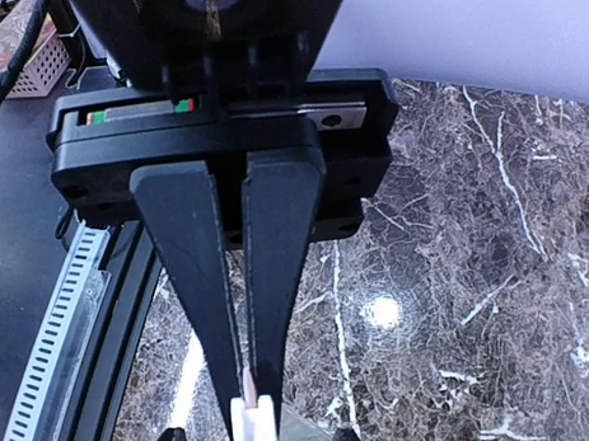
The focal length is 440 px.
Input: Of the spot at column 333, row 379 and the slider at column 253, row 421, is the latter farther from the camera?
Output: No
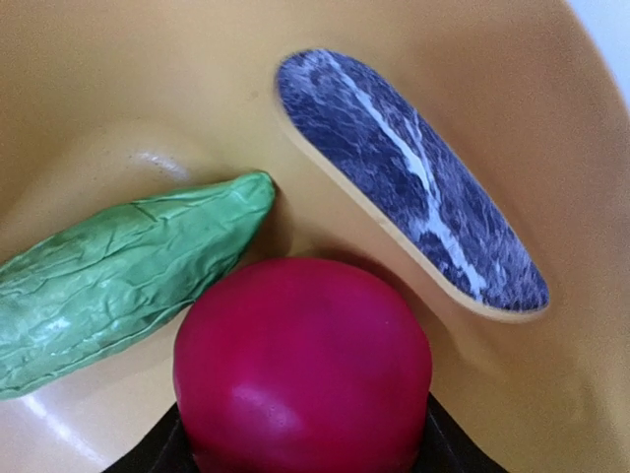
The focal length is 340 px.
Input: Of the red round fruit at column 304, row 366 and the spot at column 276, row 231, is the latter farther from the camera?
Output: Yes
